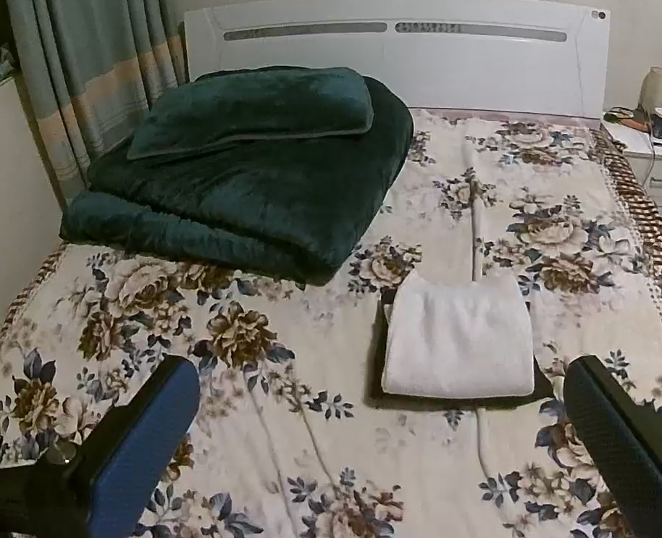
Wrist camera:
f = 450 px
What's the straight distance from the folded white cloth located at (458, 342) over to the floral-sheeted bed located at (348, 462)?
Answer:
26.6 cm
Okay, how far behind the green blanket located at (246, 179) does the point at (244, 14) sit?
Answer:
That's about 57.6 cm.
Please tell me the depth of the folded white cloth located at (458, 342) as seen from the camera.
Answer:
That's 70.7 cm.
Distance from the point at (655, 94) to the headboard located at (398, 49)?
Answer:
Roughly 112.5 cm in a straight line.
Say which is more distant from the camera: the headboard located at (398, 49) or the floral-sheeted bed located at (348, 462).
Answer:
The headboard is further away.
